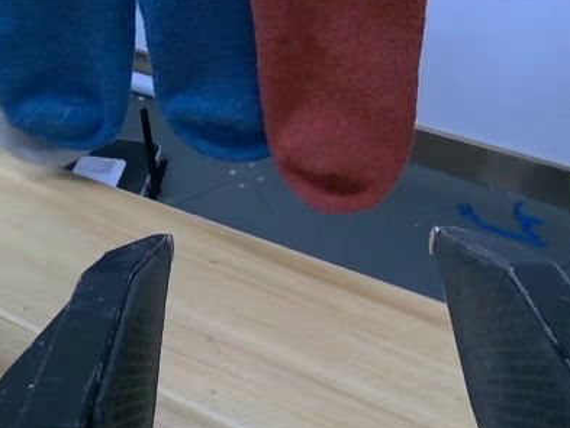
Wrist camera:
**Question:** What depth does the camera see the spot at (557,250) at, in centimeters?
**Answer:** roughly 108.3 cm

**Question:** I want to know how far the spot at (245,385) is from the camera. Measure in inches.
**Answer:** roughly 11.4 in

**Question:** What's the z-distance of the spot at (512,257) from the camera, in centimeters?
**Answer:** roughly 8.4 cm

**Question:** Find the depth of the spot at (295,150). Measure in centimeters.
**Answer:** roughly 26.6 cm

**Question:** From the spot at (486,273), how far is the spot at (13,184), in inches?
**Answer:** roughly 14.3 in

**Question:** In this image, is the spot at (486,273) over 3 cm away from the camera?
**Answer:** yes

